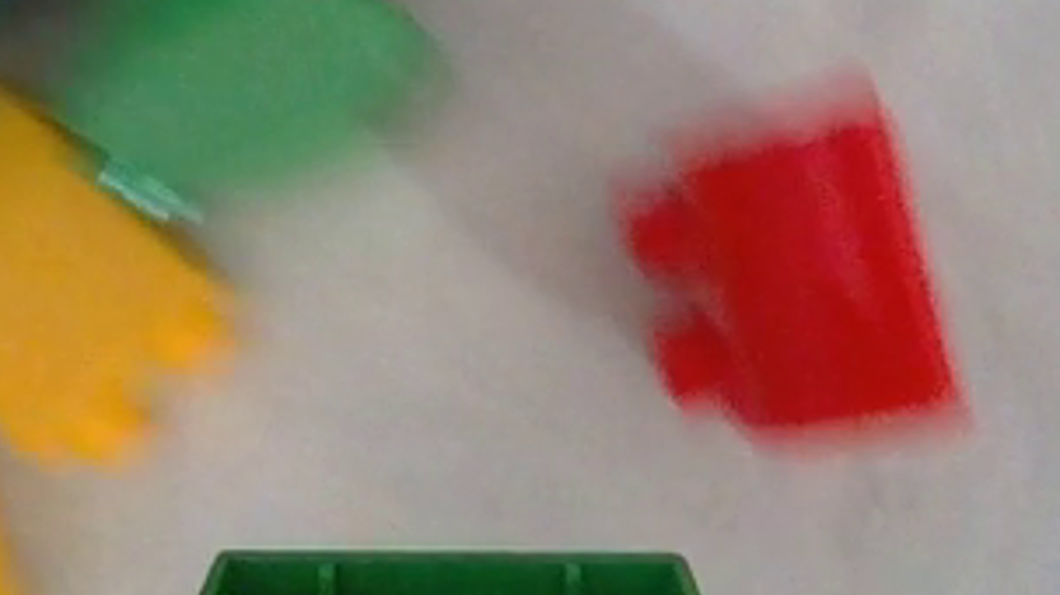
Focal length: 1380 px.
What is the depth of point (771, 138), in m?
0.131
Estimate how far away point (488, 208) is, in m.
0.177
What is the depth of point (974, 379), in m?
0.173
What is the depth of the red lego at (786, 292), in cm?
13.6
